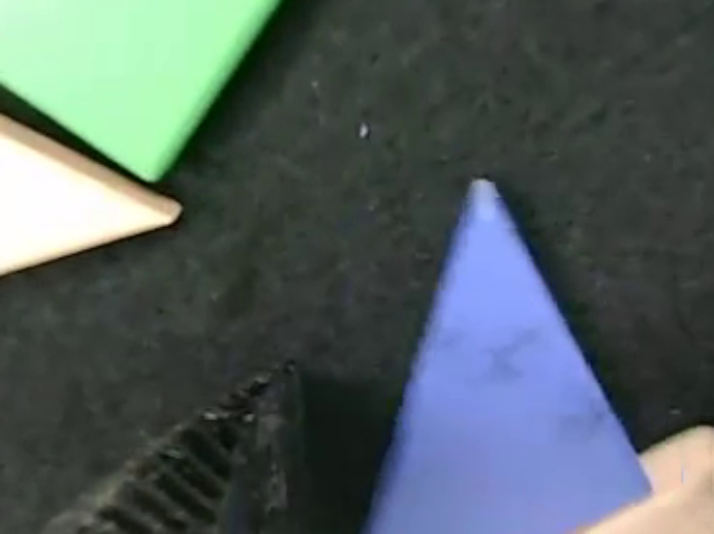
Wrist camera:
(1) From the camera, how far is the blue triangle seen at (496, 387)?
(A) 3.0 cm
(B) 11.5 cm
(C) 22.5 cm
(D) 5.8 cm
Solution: B
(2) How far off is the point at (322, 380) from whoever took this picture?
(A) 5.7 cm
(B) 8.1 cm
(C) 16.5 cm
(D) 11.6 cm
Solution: D
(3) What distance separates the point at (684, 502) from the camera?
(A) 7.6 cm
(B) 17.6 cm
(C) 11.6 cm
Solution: C
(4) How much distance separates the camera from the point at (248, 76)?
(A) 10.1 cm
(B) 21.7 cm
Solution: A
